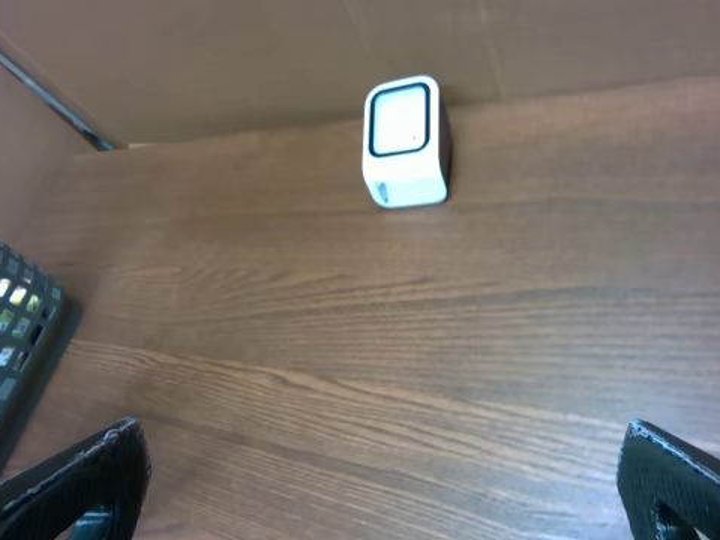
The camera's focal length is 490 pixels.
The nearer to the camera, of pixel 392,138 and pixel 227,32, is pixel 392,138.
The front-to-back separation from pixel 609,32 back to pixel 21,350 is twelve centimetres.
The distance of pixel 266,264 from pixel 392,138 is about twenty-two centimetres.
The camera sees pixel 516,128 at a depth of fifty-six centimetres.
Measured from the camera, the closer of pixel 266,264 and pixel 485,30 is pixel 485,30.
From pixel 609,32 to pixel 485,30 it is thirteen centimetres.
